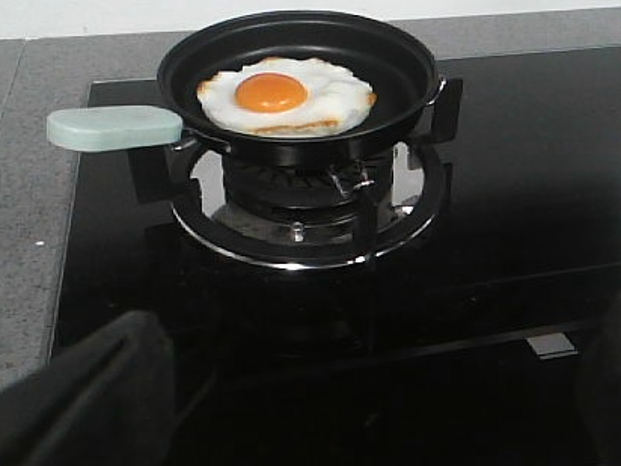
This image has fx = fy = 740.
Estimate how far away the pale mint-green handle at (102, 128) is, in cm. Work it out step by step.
Actual size ≈ 6.0 cm
Endpoints: (47, 132), (180, 124)
Size in the image = sqrt((180 - 47)^2 + (132 - 124)^2) = 133 px
Depth = focal length * actual size / size in the image = 740 * 6.0 / 133 = 33.4 cm
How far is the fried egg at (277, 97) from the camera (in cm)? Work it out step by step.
Actual size ≈ 10.6 cm
Endpoints: (198, 97), (376, 97)
Size in the image = 376 - 198 = 178 px
Depth = focal length * actual size / size in the image = 740 * 10.6 / 178 = 44.1 cm
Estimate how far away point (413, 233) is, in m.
0.449
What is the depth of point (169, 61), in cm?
44.5
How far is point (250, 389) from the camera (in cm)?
35.9
